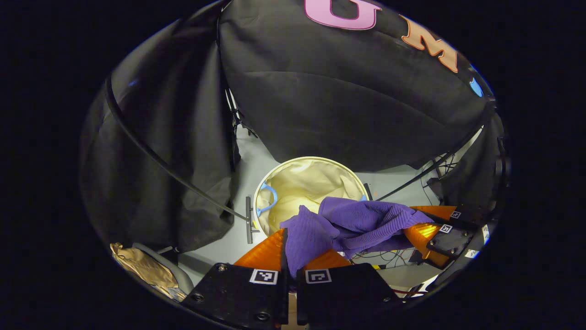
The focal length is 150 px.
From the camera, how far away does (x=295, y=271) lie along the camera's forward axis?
73mm

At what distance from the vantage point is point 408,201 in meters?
0.566

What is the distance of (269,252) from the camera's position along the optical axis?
0.096 meters

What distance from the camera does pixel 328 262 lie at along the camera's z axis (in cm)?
8.1

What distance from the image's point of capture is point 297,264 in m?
0.080

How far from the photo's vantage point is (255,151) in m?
0.617

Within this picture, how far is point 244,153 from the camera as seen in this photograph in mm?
611

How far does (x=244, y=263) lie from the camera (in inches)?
2.96
